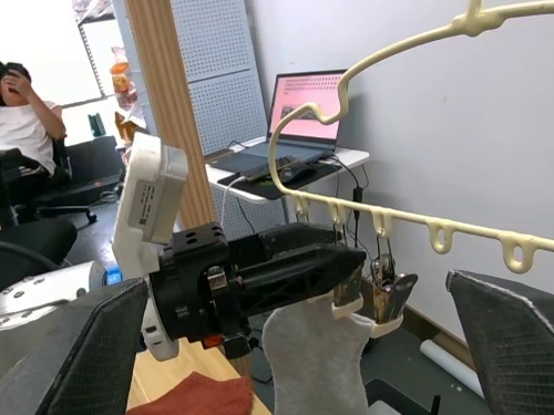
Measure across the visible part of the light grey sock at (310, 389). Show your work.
Physical span ≈ 7.2 cm
Edge pixels: (275, 388), (363, 391)
Span in pixels = sqrt((363 - 275)^2 + (391 - 388)^2) = 88 px
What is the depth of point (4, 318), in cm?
22.2
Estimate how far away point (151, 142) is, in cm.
21.1
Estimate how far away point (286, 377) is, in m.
0.335
